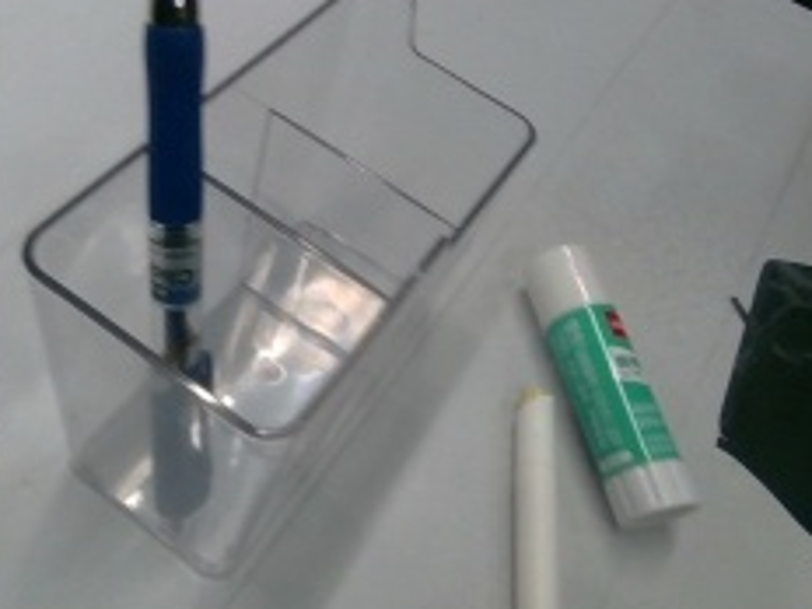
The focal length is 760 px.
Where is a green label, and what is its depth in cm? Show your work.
Position in the image: (624, 425)
Opposite edges: (575, 314), (640, 465)
Size in pixels = sqrt((640 - 575)**2 + (465 - 314)**2) = 164 px
Real size ~ 5.4 cm
Distance from the camera = focal length * real size / size in pixels = 760 * 5.4 / 164 = 25.0 cm
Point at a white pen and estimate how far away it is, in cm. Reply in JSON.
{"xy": [533, 505], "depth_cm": 23.2}
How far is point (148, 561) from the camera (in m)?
0.21
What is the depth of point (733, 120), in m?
0.36
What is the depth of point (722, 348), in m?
0.29
